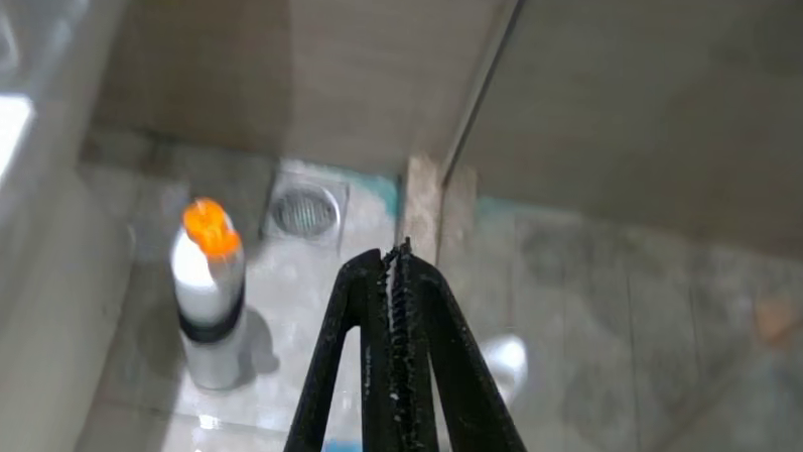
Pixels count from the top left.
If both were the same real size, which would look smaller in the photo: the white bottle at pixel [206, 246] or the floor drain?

The floor drain

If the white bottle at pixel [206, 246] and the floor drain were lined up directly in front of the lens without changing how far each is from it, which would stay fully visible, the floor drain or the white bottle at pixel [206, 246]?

The white bottle

